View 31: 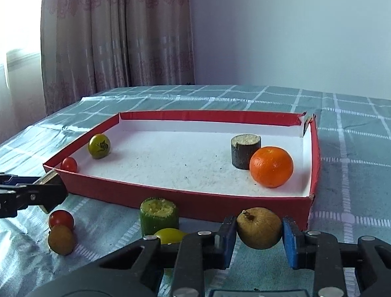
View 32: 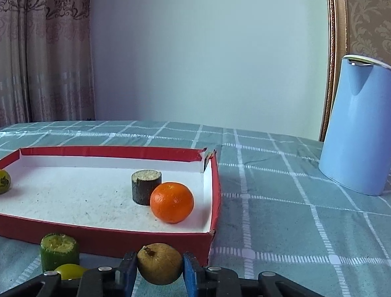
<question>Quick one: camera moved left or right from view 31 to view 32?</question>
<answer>right</answer>
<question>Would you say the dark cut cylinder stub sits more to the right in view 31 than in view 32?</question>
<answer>yes</answer>
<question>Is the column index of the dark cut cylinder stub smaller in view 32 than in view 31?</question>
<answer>yes</answer>
